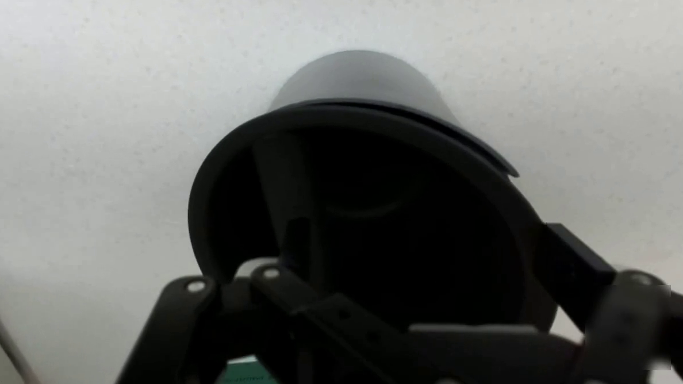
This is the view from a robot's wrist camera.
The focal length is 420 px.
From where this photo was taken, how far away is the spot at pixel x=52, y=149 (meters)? around 0.363 meters
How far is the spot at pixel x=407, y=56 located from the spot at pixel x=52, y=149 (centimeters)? around 30.7 centimeters
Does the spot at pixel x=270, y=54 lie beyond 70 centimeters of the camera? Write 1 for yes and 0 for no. 0
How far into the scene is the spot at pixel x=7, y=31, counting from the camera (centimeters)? around 31.6 centimeters
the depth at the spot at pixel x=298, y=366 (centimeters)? around 10.0 centimeters
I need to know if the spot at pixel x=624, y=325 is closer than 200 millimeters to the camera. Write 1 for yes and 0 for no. 1
